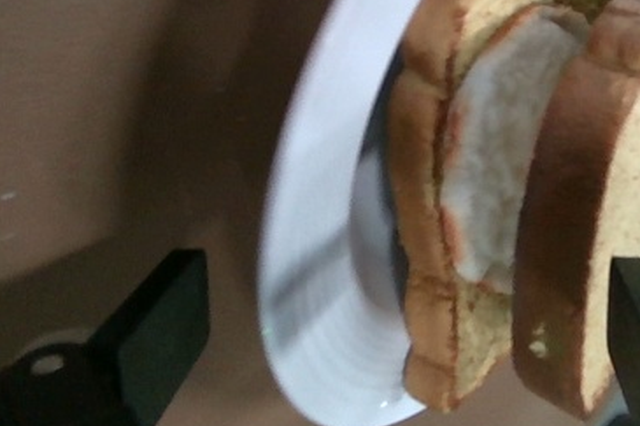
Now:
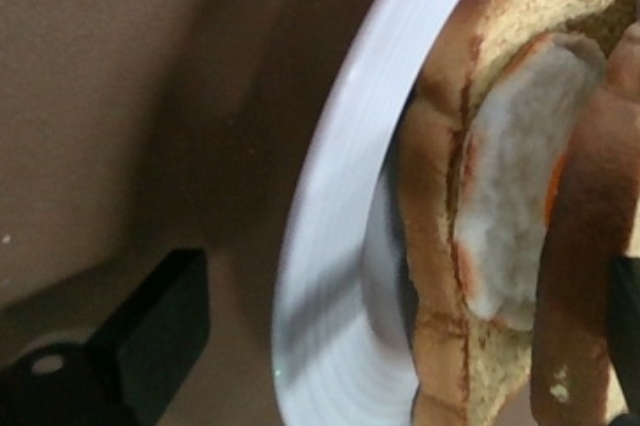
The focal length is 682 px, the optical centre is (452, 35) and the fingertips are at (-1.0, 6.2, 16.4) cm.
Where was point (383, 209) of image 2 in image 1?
[375, 176]
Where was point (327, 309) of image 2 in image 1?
[314, 270]
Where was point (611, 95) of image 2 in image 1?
[589, 64]
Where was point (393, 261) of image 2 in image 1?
[386, 227]
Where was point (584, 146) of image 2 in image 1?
[559, 112]
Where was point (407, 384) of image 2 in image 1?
[399, 344]
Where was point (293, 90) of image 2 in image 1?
[281, 60]
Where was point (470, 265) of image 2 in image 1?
[456, 230]
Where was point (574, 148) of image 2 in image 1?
[550, 114]
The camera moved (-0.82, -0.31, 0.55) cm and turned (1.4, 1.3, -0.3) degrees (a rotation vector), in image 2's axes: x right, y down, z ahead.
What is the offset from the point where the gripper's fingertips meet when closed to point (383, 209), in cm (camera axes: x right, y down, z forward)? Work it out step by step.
Same point in image 1: (375, 176)
Lens distortion: small
Without the rotation = (375, 176) rotated by (-1.4, -1.3, 0.3) degrees = (358, 193)
Disparity in x = 358 - 383 = -25 px
Pixels from centre = 358 - 452 = -94 px
Depth = (focal length × move right - pixels from centre × move ahead) / disparity = (682 × (-0.82) - (-94) × 0.55) / (-25) = (-559.24 - (-51.7)) / (-25) = -507.54 / (-25) = 20.3 cm
Right of the camera = (x - centre x) × depth / focal length = (383 - 452) × 20.3 / 682 = -2.1 cm
Down from the camera = (y - centre y) × depth / focal length = (209 - 35) × 20.3 / 682 = 5.2 cm
From the fingertips = (right, down, depth) - fingertips = (-2.1, 5.2, 20.3) - (-1.0, 6.2, 16.4) = (-1.1, -1.0, 3.9) cm
If I closed now, would that point be between the fingertips? no
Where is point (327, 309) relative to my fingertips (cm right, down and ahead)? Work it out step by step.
Same point in image 1: (314, 270)
Lens distortion: small
Without the rotation = (314, 270) rotated by (-1.4, -1.3, 0.3) degrees = (295, 289)
Disparity in x = 295 - 327 = -32 px
Pixels from centre = 295 - 452 = -157 px
Depth = (focal length × move right - pixels from centre × move ahead) / disparity = (682 × (-0.82) - (-157) × 0.55) / (-32) = (-559.24 - (-86.35)) / (-32) = -472.89 / (-32) = 14.8 cm
Right of the camera = (x - centre x) × depth / focal length = (327 - 452) × 14.8 / 682 = -2.7 cm
Down from the camera = (y - centre y) × depth / focal length = (309 - 35) × 14.8 / 682 = 5.9 cm
From the fingertips = (right, down, depth) - fingertips = (-2.7, 5.9, 14.8) - (-1.0, 6.2, 16.4) = (-1.7, -0.3, -1.6) cm
If I closed now, would that point be between the fingertips? yes
